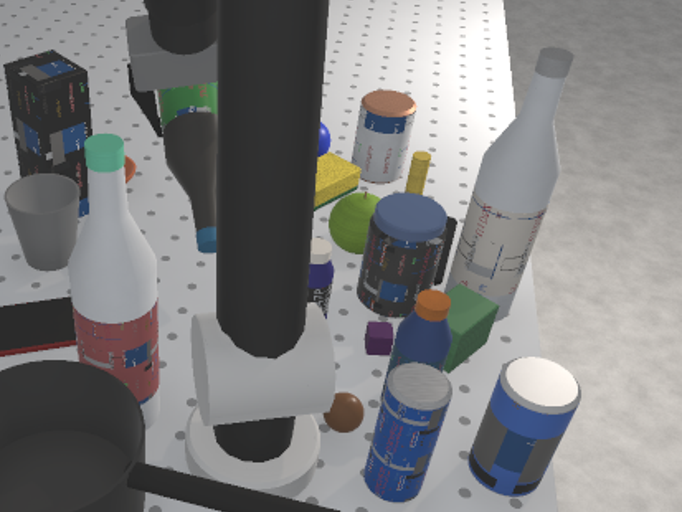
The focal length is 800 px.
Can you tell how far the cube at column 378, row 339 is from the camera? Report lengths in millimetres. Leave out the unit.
874
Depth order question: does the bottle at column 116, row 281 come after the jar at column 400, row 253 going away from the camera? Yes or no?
No
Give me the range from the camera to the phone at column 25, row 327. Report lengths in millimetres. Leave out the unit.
834
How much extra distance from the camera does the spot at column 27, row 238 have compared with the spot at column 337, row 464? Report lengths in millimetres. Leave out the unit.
132
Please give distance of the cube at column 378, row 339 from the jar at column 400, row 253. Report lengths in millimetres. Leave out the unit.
94
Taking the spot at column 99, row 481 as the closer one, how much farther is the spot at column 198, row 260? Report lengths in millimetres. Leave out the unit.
287
